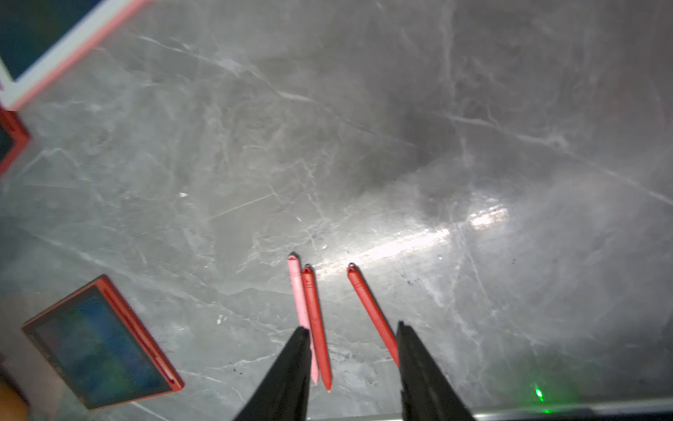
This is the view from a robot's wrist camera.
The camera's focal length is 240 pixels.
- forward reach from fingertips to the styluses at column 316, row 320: 7.2 cm
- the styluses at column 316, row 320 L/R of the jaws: left
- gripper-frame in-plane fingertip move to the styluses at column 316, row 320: 2.0 cm to the left / 7.5 cm down
